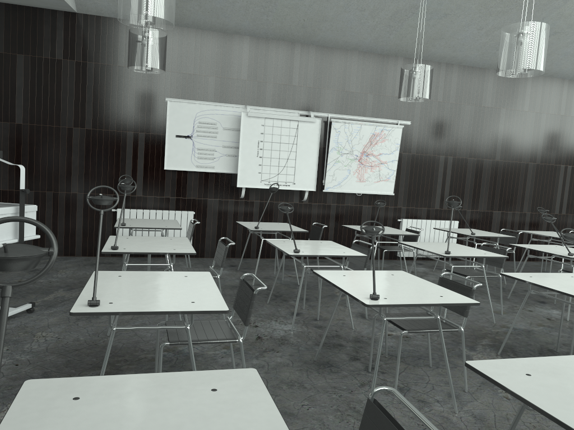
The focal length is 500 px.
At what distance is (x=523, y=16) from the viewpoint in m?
6.87

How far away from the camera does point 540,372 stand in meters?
1.79

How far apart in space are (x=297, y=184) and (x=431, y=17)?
117 inches

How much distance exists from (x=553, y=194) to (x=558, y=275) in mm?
5802

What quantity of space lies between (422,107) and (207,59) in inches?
138

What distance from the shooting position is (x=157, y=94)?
22.7ft

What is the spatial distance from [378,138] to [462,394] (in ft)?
16.9

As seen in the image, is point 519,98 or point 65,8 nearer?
point 65,8

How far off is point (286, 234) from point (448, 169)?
2.96 m

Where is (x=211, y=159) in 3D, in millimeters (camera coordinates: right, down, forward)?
(-1094, -795, 7158)

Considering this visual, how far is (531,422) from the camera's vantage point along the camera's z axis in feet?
9.24

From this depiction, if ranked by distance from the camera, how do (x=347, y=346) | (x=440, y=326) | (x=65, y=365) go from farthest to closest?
1. (x=347, y=346)
2. (x=65, y=365)
3. (x=440, y=326)

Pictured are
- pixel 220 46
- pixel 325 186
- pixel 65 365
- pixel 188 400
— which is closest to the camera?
pixel 188 400

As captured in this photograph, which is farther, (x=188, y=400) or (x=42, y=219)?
(x=42, y=219)

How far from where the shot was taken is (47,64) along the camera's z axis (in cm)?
653

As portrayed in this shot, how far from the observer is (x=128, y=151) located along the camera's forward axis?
22.6ft

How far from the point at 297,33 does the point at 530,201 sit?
5.04m

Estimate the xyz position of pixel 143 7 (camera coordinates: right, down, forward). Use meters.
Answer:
(-0.91, -1.31, 3.14)

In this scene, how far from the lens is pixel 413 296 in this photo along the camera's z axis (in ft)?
9.33

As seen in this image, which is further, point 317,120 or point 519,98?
point 519,98

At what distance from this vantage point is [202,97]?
23.3 feet

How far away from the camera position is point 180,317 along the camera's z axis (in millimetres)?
3941

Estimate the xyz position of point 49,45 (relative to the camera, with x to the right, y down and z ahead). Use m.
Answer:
(-3.12, -2.22, 6.52)
